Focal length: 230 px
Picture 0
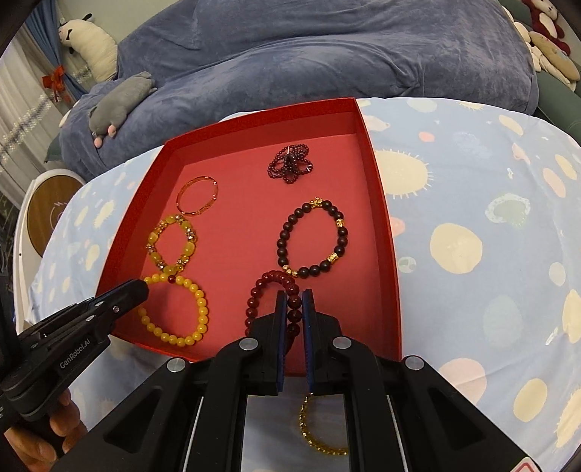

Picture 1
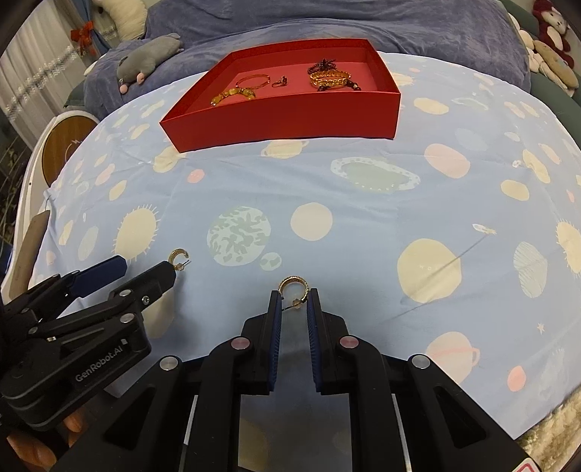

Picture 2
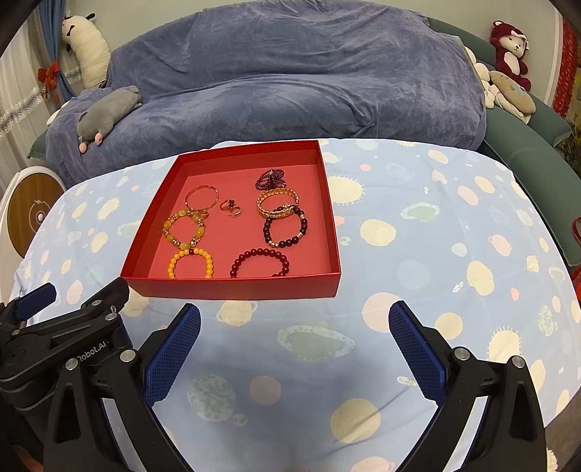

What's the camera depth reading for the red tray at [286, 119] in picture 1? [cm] Roughly 19.5cm
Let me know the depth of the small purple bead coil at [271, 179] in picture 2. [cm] Roughly 34.3cm
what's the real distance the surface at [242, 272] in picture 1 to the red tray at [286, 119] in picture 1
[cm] Roughly 14.0cm
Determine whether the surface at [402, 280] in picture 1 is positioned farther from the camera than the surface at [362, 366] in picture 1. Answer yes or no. Yes
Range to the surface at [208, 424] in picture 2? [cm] Roughly 15.8cm
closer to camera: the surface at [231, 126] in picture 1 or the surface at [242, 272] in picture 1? The surface at [242, 272] in picture 1
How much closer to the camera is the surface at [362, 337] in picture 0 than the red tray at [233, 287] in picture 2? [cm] 8.0cm
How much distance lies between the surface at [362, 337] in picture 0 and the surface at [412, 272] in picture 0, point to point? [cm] Roughly 5.9cm
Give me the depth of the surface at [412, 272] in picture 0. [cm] Roughly 15.1cm
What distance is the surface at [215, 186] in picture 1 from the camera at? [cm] Roughly 20.1cm
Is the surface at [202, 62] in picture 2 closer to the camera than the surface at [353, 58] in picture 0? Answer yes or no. No
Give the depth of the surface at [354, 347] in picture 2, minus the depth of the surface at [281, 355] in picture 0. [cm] 12.8cm
